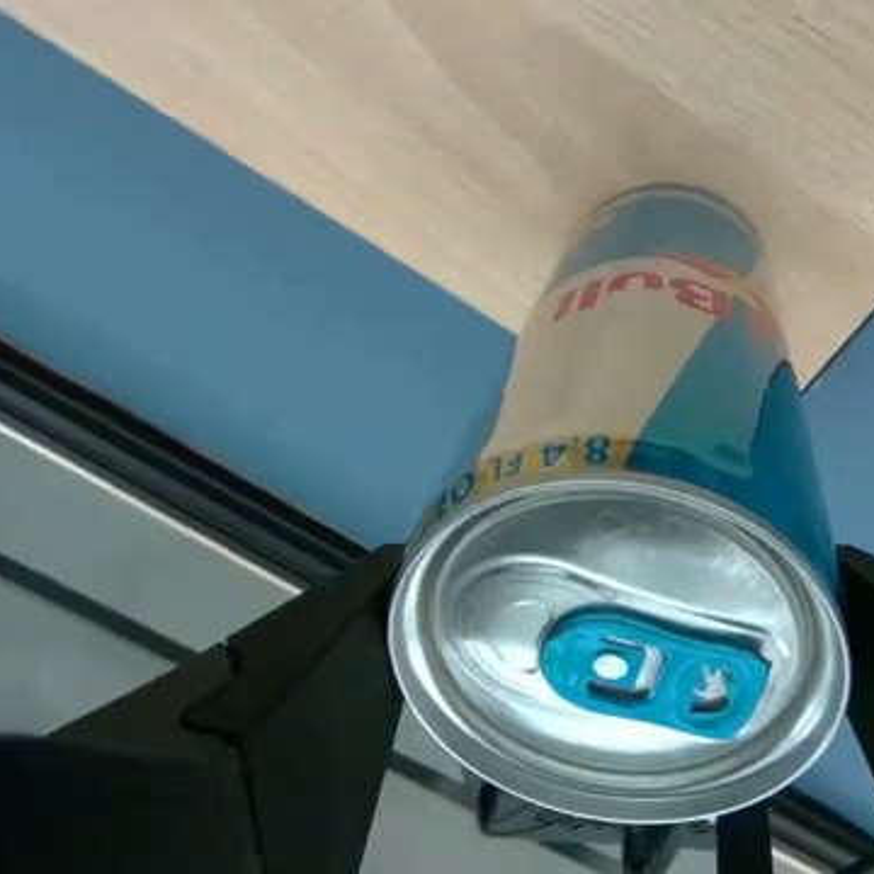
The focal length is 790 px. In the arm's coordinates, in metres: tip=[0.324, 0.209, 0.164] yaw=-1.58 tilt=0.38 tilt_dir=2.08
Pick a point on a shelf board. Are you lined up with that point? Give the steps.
Shelf board: pixel (734, 98)
Going straight down, the gripper lands at: (618, 581)
Error right in the picture ≈ -0.003 m
Error up in the picture ≈ 0.050 m
Picture right, in the arm's axes = (cos(yaw), sin(yaw)) = (cos(-1.58), sin(-1.58)) = (-0.009, -1.000)
Picture up, in the arm's axes = (-sin(yaw), cos(yaw)) = (1.000, -0.009)
Move = error right × picture right + error up × picture up = -0.003 × (-0.009, -1.000) + 0.050 × (1.000, -0.009) = (0.050, 0.003) m
New position = tip + move = (0.324, 0.209) + (0.050, 0.003) = (0.374, 0.212) m
Distance to move = √(0.050² + 0.003²) = 0.050 m
Lined up (within 0.02 m)? 0.050 ≥ 0.02, so no
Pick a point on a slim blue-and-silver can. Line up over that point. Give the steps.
Slim blue-and-silver can: pixel (661, 367)
Going straight down, the gripper lands at: (618, 581)
Error right in the picture ≈ 0.002 m
Error up in the picture ≈ 0.027 m
Picture right, in the arm's axes = (cos(yaw), sin(yaw)) = (cos(-1.58), sin(-1.58)) = (-0.009, -1.000)
Picture up, in the arm's axes = (-sin(yaw), cos(yaw)) = (1.000, -0.009)
Move = error right × picture right + error up × picture up = 0.002 × (-0.009, -1.000) + 0.027 × (1.000, -0.009) = (0.027, -0.002) m
New position = tip + move = (0.324, 0.209) + (0.027, -0.002) = (0.351, 0.207) m
Distance to move = √(0.027² + (-0.002)²) = 0.027 m
Lined up before moving (within 0.02 m)? 0.027 ≥ 0.02, so no
